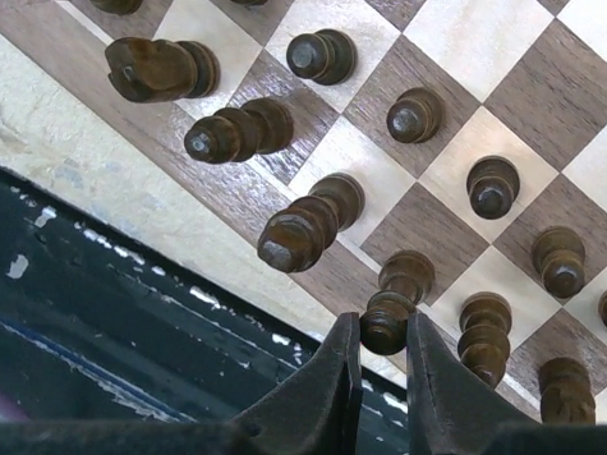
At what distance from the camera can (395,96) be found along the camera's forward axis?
16.5 centimetres

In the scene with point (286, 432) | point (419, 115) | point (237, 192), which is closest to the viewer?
point (286, 432)

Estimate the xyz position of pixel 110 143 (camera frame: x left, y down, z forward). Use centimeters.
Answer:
(7.3, -3.2, 23.1)

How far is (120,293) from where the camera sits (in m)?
0.246

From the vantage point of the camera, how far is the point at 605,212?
15.3 cm

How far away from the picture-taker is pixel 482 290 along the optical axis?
0.172 metres

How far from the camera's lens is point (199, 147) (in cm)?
14.5

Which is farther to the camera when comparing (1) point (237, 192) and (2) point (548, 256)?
(1) point (237, 192)

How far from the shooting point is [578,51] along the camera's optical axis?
0.145m

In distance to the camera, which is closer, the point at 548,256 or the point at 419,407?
the point at 419,407

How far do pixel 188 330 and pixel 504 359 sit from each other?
5.57 inches

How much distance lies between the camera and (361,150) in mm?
174

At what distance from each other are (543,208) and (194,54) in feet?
0.373

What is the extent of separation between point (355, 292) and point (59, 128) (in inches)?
5.39

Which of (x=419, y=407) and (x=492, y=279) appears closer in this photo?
(x=419, y=407)

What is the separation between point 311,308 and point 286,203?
0.176ft

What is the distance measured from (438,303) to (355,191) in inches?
1.82

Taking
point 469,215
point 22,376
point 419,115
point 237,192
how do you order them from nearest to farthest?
1. point 419,115
2. point 469,215
3. point 237,192
4. point 22,376

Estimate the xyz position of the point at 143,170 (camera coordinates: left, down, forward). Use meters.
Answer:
(0.061, -0.022, 0.230)

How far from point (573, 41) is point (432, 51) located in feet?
0.127

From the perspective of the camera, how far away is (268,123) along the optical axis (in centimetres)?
16.9

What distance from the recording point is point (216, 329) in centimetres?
23.7

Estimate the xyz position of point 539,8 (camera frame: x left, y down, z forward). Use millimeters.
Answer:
(-64, -60, 146)
